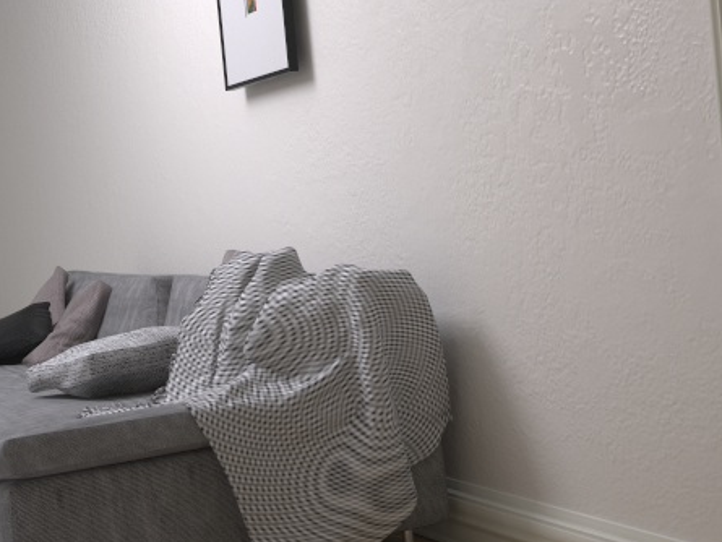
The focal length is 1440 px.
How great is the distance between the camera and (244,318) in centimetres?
364

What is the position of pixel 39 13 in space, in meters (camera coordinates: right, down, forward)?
(-1.61, -1.30, 7.40)

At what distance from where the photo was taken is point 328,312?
140 inches

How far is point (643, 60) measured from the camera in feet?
9.38

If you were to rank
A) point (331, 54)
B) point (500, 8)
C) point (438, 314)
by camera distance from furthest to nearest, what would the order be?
point (331, 54), point (438, 314), point (500, 8)

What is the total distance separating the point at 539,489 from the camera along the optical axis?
3417mm

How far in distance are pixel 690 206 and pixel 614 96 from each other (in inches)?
12.9

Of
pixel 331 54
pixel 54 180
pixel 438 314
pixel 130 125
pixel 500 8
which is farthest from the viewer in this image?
pixel 54 180

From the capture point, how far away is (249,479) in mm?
3374

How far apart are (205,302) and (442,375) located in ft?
2.24

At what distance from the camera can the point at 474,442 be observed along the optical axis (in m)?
3.69

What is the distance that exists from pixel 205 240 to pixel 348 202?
1319 millimetres

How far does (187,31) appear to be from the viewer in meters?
5.38

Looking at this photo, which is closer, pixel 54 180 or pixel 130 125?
pixel 130 125

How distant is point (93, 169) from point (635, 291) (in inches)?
167

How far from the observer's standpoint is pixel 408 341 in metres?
3.60

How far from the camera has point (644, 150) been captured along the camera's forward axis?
9.47 feet

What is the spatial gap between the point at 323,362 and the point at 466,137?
25.9 inches

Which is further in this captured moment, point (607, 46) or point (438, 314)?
point (438, 314)

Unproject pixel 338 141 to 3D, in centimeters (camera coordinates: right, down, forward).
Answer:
(-7, -38, 426)

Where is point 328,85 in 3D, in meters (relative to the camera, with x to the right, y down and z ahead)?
(-0.09, -0.55, 4.28)

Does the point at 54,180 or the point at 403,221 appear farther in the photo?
the point at 54,180

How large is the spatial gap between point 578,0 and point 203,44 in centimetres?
243
